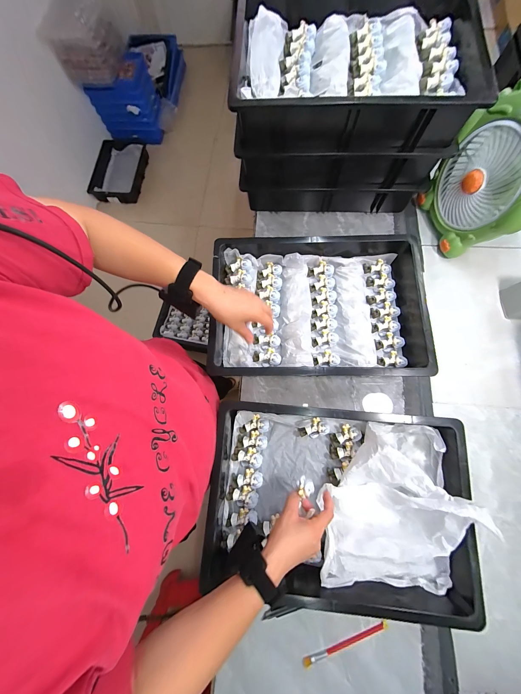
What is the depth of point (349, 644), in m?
0.431
